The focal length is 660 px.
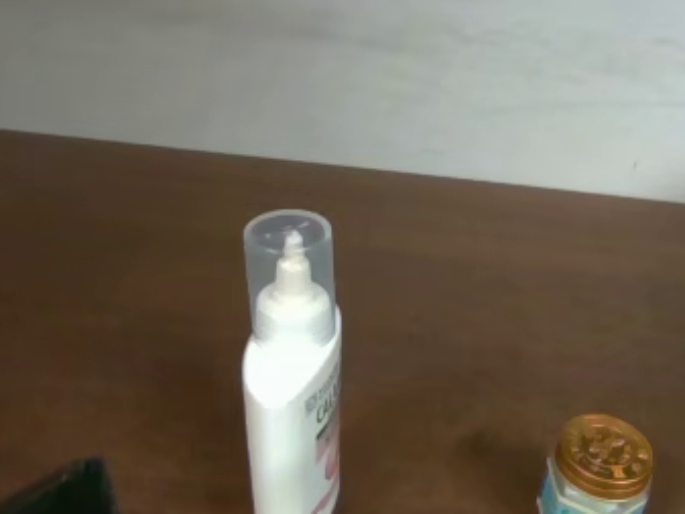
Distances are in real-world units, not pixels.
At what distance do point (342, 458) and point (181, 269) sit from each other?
0.207m

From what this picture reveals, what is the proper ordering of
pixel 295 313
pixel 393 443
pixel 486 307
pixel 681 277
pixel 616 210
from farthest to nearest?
pixel 616 210, pixel 681 277, pixel 486 307, pixel 393 443, pixel 295 313

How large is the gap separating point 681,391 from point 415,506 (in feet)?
0.591

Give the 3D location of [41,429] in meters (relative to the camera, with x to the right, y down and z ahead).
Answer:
(-0.143, 0.084, 0.344)

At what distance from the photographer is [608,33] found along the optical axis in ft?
1.749

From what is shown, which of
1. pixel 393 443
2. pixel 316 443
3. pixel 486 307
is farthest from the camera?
pixel 486 307

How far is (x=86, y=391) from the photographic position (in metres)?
0.368

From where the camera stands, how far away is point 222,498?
0.304 metres

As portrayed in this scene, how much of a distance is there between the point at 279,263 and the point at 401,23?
0.409 metres

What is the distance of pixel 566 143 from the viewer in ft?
1.930

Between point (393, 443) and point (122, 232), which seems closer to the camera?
point (393, 443)

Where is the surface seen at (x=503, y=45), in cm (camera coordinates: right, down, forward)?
(14.0, -18.4, 55.8)

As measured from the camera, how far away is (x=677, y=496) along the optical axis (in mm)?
297

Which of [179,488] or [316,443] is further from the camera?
[179,488]

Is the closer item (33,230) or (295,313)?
(295,313)

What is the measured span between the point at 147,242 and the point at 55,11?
0.274 metres

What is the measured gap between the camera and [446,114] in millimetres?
600

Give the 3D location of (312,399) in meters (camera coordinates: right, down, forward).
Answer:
(-0.010, 0.050, 0.237)

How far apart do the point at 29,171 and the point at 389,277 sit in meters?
0.342

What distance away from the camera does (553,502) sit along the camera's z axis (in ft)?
0.877

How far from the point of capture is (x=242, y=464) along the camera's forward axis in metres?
0.322

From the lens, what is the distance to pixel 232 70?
0.624 metres

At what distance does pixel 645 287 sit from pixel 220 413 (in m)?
0.309
